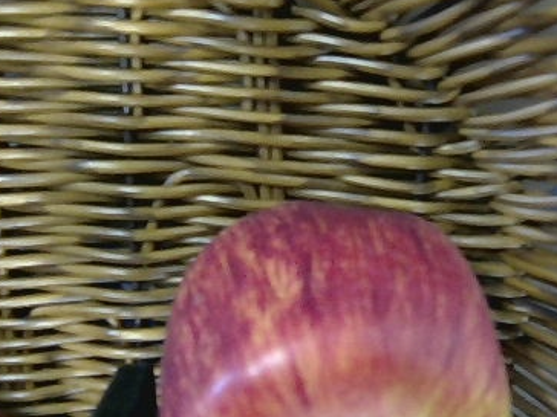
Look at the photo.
So is the basket at pixel (263, 60) further from the camera than 300 mm, would you say? Yes or no? If it isn't there, say none. Answer: no
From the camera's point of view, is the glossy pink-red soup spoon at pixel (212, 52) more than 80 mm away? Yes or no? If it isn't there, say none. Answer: none
Estimate the camera's range to the surface at (80, 368). Reply in plain English. Answer: Estimated at 186 mm.
